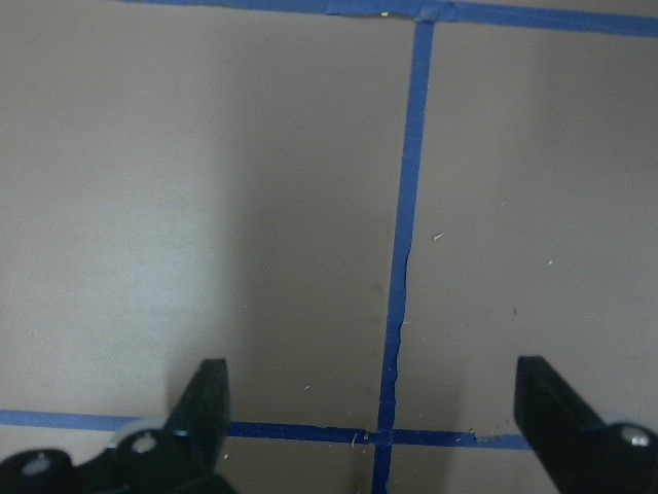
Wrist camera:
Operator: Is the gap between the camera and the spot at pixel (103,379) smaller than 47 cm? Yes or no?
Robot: yes
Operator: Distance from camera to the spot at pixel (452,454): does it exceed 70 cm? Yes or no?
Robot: no
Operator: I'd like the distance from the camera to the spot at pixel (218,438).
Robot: 13.3 cm
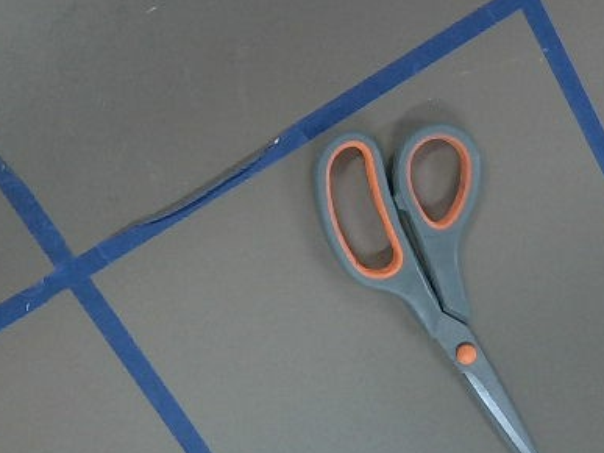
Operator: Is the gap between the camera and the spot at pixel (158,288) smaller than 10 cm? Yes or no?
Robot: no
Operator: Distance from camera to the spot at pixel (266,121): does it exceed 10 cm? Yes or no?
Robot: yes
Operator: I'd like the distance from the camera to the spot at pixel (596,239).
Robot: 35.1 cm
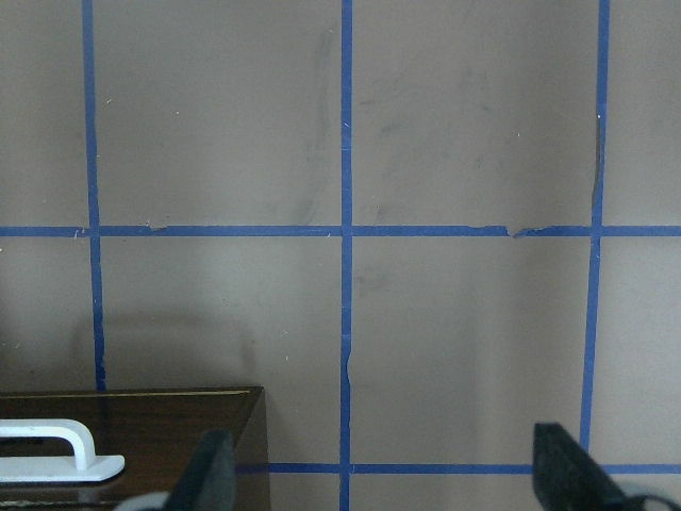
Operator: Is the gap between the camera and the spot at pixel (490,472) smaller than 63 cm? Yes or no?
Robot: yes
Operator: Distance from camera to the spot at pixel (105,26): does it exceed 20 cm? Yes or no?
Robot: yes
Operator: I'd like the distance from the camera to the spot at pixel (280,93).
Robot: 46.2 cm
